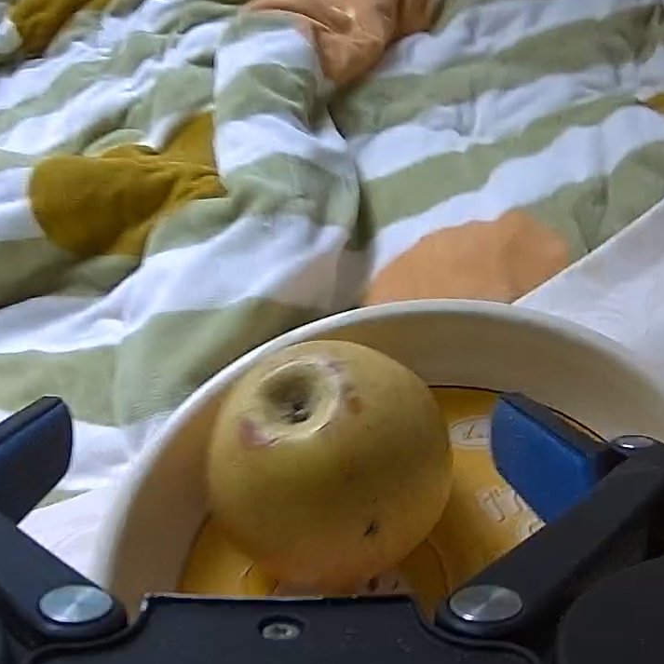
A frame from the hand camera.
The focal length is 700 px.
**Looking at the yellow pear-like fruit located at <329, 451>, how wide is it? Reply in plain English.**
Something like 66mm.

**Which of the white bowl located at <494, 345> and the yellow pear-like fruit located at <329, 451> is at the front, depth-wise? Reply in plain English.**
Going with the yellow pear-like fruit.

